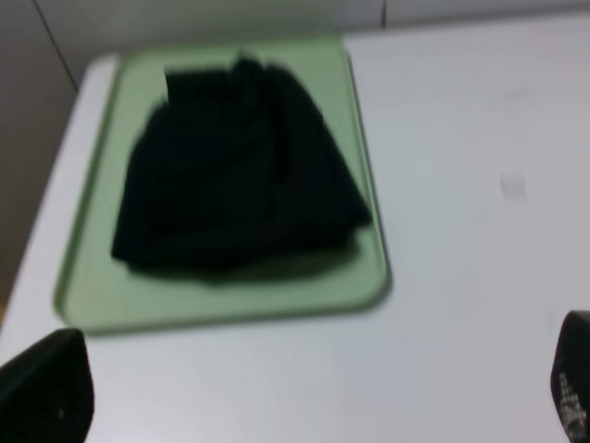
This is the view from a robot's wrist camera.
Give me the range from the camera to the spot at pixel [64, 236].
Around 48 centimetres.

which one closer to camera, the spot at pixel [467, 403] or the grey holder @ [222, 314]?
I don't see any grey holder in this image.

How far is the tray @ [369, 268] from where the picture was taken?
Around 43 centimetres.

